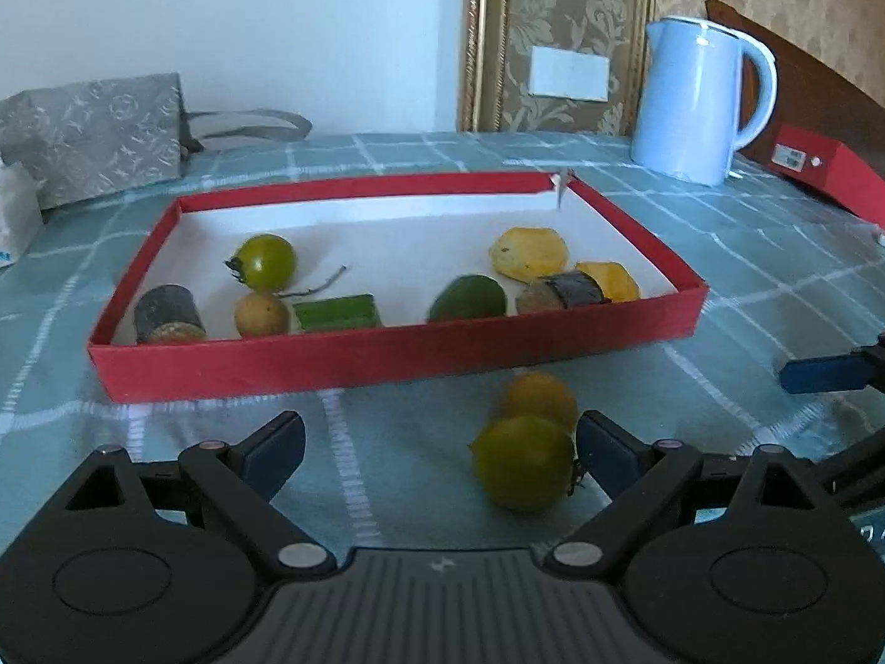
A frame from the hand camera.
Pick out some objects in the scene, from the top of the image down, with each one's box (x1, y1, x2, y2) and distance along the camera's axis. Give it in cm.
1. light blue pitcher: [632, 17, 778, 186]; 55.3 cm
2. red and white tray: [88, 172, 707, 402]; 32.9 cm
3. red box: [88, 172, 708, 402]; 17.8 cm
4. yellow fruit: [489, 227, 568, 282]; 27.9 cm
5. green tomato: [225, 233, 296, 292]; 24.3 cm
6. yellow fruit: [576, 262, 640, 303]; 25.1 cm
7. green avocado: [428, 275, 507, 323]; 21.9 cm
8. yellow fruit: [234, 292, 290, 338]; 20.5 cm
9. green rectangular block: [293, 294, 381, 333]; 19.8 cm
10. yellow fruit: [496, 372, 579, 434]; 17.7 cm
11. yellow fruit: [470, 417, 574, 513]; 14.3 cm

